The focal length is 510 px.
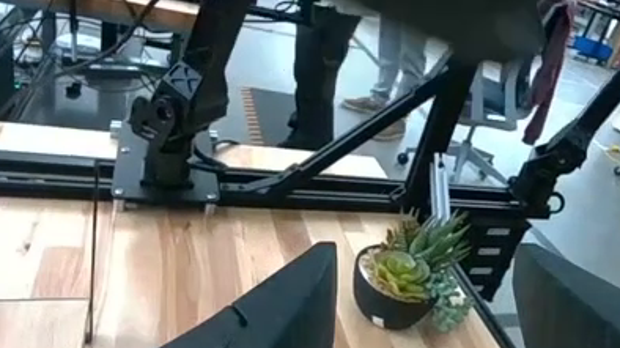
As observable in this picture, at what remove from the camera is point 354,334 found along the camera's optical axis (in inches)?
21.97

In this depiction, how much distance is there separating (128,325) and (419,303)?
29.0 cm

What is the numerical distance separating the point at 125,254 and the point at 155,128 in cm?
15.6

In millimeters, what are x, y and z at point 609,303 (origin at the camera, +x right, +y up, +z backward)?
(44, -19, -69)

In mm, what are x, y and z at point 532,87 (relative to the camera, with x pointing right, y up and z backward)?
(1261, 494, -2749)

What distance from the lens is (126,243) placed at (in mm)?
625

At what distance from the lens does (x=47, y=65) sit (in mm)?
2677

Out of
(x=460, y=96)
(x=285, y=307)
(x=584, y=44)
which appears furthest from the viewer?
(x=584, y=44)

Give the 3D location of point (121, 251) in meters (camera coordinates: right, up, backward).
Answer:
(-0.209, -0.087, -0.612)

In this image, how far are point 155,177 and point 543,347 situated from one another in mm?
660

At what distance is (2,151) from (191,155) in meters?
0.229

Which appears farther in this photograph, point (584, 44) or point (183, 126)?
point (584, 44)

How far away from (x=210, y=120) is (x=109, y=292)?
0.241 meters

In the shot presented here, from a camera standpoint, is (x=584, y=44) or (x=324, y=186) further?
(x=584, y=44)

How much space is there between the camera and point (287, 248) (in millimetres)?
674

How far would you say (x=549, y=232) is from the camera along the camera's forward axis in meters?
2.735

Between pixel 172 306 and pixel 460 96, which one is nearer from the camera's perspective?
pixel 172 306

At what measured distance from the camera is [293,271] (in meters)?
0.089

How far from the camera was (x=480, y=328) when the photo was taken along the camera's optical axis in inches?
23.66

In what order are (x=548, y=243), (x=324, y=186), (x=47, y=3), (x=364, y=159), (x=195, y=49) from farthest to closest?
(x=548, y=243)
(x=47, y=3)
(x=364, y=159)
(x=324, y=186)
(x=195, y=49)

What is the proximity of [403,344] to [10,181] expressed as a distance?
50.0 centimetres

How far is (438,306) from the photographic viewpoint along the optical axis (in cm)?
57.1

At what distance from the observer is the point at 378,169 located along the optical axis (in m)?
0.899
